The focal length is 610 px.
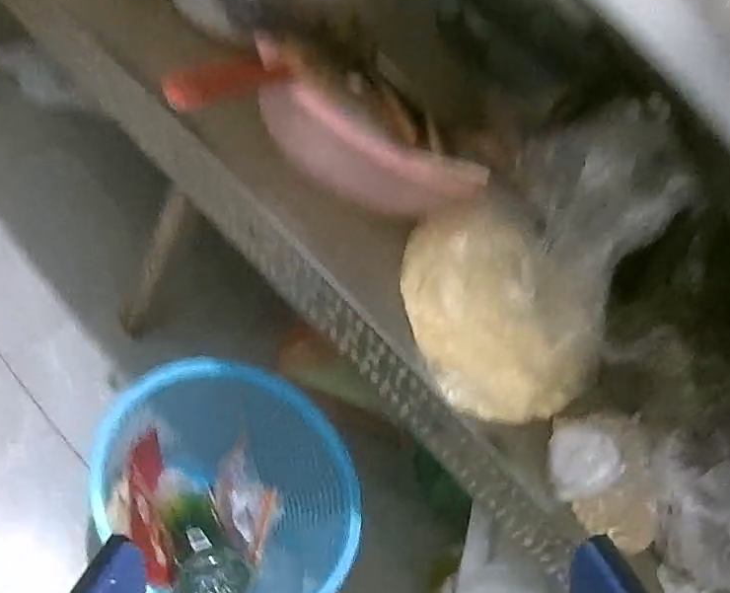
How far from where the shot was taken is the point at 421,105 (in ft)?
1.616

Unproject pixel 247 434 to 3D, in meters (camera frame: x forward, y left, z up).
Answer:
(0.617, 0.124, -0.143)

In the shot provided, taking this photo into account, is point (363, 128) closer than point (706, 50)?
No

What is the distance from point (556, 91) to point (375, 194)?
1.006 ft

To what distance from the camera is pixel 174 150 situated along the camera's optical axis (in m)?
0.514

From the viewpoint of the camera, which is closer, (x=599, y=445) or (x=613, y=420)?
(x=599, y=445)

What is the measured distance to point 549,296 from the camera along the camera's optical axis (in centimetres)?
45.7

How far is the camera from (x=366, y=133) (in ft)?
1.458

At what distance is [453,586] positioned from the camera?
69.2cm

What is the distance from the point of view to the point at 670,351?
1.654 feet

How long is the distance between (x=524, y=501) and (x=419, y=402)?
4.69 inches

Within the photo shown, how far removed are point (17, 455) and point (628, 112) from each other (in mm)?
730

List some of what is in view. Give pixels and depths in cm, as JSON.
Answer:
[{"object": "blue basket", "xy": [223, 504], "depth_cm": 53.8}, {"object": "green bottle", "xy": [208, 565], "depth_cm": 48.4}]

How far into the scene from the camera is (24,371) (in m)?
0.655

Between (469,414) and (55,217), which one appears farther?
(55,217)

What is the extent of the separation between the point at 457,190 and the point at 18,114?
0.778 meters

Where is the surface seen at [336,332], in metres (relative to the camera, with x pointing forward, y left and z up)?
(0.501, 0.023, -0.029)

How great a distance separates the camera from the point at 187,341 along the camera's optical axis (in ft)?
2.603
